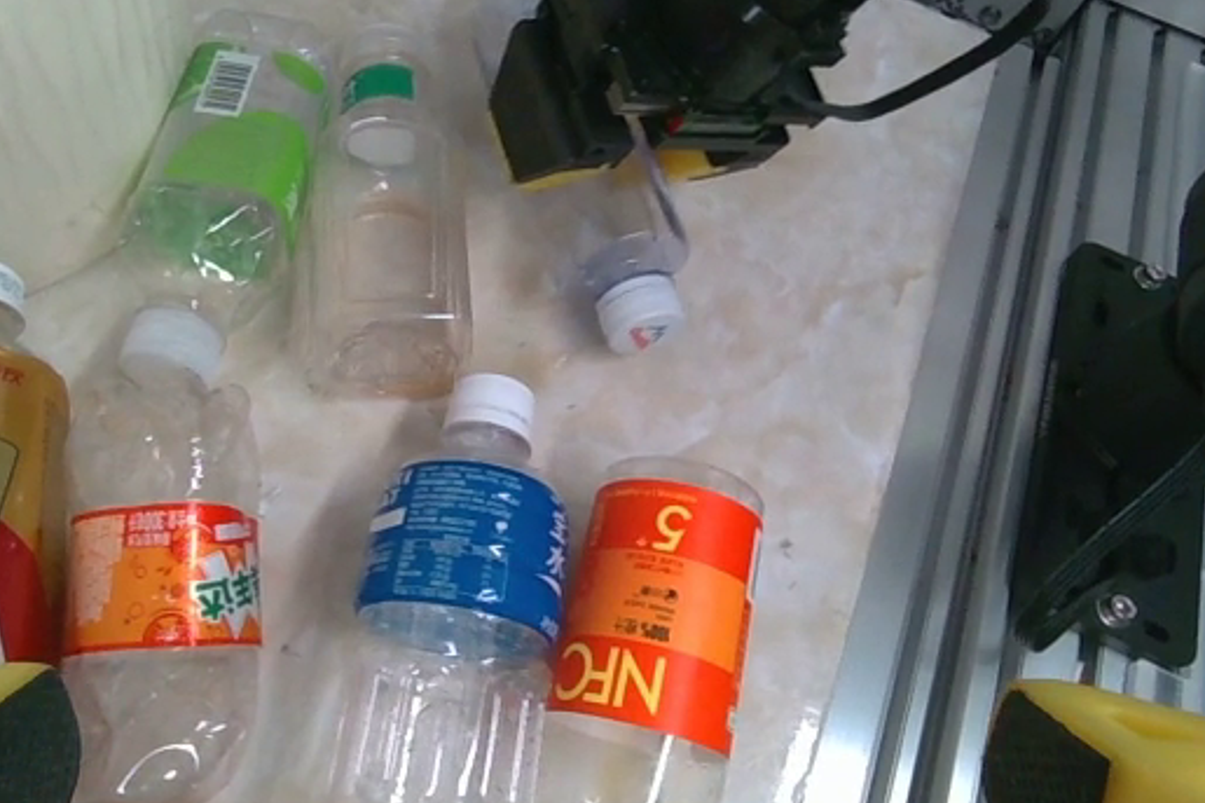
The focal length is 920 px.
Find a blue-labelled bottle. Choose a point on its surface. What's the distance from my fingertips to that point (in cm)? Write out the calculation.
Where the fingertips would meet: at (530, 718), depth: about 9.4 cm
Blue-labelled bottle: at (462, 586), depth: about 26.7 cm
Forward = object depth - fingertip depth = 26.7 - 9.4 = 17.3 cm
Right of the fingertips: about -1.8 cm
Down from the fingertips: about 2.5 cm
Total distance = sqrt(forward^2 + right^2 + down^2) = sqrt(17.3^2 + (-1.8)^2 + 2.5^2) = 17.6 cm
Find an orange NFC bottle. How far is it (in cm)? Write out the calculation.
Location: (639, 726)
Opposite edges: (552, 689), (733, 716)
Apparent size = sqrt((733 - 552)^2 + (716 - 689)^2) = 183 px
Real size: about 5.3 cm
Depth = focal length * real size / apparent size = 920 * 5.3 / 183 = 26.6 cm
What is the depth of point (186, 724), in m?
0.258
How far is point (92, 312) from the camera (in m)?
0.361
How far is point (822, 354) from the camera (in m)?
0.400
